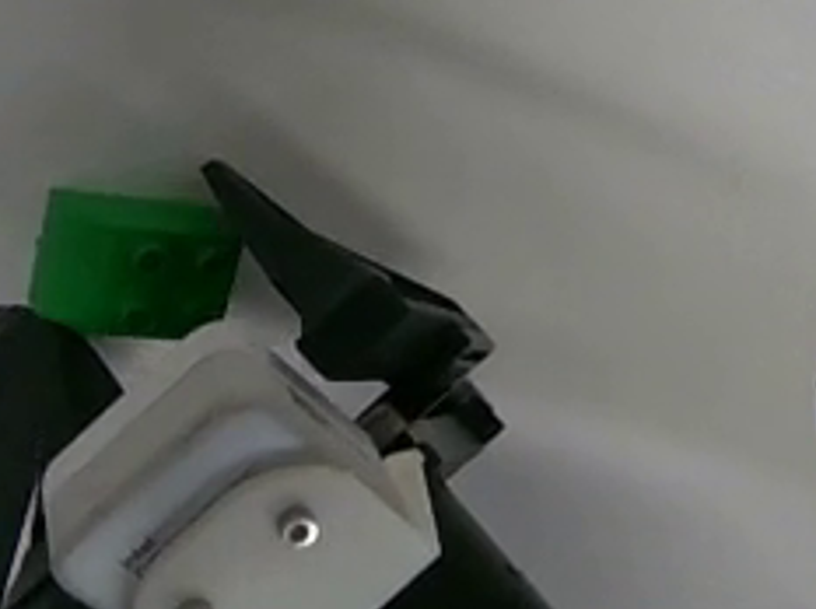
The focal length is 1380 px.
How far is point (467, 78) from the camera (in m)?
0.38
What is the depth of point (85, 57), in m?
0.34
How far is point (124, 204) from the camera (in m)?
0.35
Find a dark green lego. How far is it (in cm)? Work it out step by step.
Location: (124, 264)
Opposite edges: (36, 258), (232, 276)
Apparent size = sqrt((232 - 36)^2 + (276 - 258)^2) = 197 px
Real size: about 4.9 cm
Distance = focal length * real size / apparent size = 1380 * 4.9 / 197 = 34.3 cm
